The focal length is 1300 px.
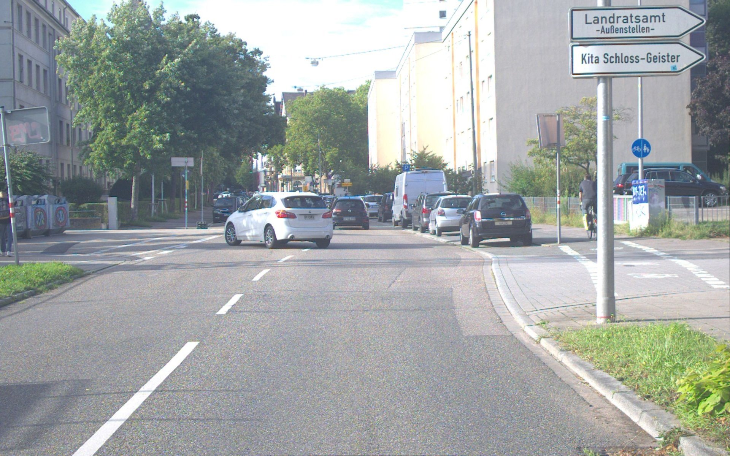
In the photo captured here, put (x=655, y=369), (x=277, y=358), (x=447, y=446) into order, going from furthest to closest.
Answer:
(x=277, y=358) > (x=655, y=369) > (x=447, y=446)

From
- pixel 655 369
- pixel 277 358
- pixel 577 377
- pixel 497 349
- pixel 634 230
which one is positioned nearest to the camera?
pixel 655 369

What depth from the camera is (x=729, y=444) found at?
24.2ft

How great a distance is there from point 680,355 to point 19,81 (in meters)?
68.3

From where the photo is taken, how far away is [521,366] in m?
11.8

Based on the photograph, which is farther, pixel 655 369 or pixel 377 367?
pixel 377 367

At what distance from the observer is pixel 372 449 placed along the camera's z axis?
314 inches

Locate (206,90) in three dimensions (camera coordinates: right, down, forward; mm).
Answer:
(-7853, -6626, 65458)

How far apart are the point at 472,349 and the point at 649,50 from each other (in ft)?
12.0

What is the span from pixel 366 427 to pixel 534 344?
4.68m

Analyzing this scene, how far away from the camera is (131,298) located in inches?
783

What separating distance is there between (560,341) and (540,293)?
4984 millimetres

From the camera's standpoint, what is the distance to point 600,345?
1205 centimetres

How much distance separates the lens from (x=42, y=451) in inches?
313

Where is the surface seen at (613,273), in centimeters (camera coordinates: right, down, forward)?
(416, 82, 2159)

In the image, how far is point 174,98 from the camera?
62.0m

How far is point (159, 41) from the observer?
6244cm

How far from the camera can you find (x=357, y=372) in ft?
36.5

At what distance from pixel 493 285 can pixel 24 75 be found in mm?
59577

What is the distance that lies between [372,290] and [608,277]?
3.95 m

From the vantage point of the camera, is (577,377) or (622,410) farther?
(577,377)

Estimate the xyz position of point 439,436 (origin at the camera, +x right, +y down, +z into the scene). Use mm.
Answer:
(496, 1364, 8405)

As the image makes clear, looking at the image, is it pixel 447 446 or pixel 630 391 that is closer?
pixel 447 446
